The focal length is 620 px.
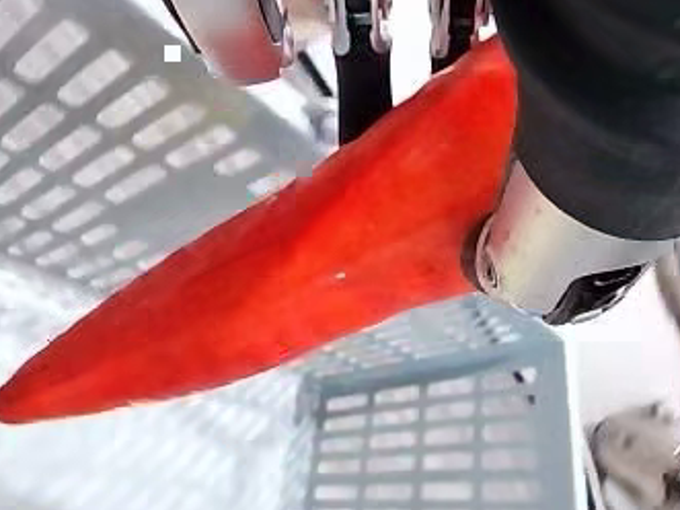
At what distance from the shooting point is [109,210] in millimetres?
306

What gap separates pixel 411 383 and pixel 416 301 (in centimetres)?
29.8

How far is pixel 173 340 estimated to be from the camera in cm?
15.4

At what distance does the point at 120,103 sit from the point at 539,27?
8.31 inches

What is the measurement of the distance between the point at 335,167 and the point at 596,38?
0.280 ft

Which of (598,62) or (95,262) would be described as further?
(95,262)

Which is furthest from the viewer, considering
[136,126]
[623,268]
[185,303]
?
[136,126]

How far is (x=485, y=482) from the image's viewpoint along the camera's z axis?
36.9cm

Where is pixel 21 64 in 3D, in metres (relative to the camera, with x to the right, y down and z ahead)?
(-0.107, -0.066, 0.225)

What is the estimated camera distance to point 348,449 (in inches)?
17.25

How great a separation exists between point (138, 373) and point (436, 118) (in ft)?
0.308

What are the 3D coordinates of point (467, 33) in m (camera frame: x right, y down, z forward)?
(0.031, -0.054, 0.144)

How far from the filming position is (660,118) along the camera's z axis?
59mm

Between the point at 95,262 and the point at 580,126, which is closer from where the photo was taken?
the point at 580,126

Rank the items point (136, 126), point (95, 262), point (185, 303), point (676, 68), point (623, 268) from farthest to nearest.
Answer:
1. point (95, 262)
2. point (136, 126)
3. point (185, 303)
4. point (623, 268)
5. point (676, 68)

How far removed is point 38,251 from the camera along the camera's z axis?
0.334 metres

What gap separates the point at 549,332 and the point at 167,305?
0.273 m

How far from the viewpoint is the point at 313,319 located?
0.470 feet

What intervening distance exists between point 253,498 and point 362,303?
0.321 m

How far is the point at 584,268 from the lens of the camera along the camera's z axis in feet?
0.283

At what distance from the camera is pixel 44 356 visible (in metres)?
0.174

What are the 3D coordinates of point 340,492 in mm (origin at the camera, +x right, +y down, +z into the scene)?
(2, 154, 430)

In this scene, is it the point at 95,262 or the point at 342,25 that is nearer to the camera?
the point at 342,25
